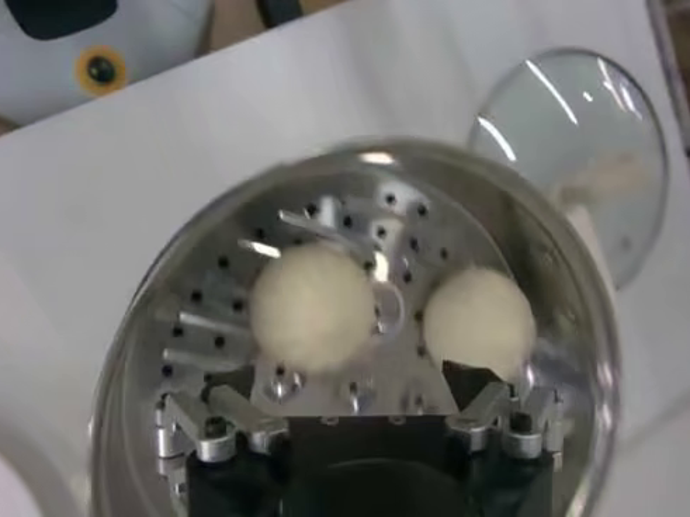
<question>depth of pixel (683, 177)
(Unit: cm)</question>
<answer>60.3 centimeters</answer>
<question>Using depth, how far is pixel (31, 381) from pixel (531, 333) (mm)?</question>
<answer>391 millimeters</answer>
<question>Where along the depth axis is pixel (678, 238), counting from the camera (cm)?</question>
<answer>60.4 centimeters</answer>
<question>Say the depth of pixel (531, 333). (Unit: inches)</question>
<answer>12.0 inches</answer>
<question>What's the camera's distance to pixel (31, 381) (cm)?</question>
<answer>37.0 centimeters</answer>
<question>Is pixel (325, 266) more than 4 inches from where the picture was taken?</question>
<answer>Yes</answer>
